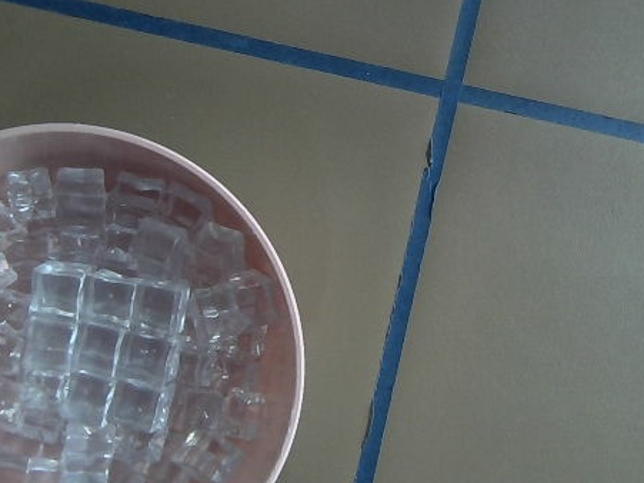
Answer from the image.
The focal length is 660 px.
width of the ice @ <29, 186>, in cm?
2.2 cm.
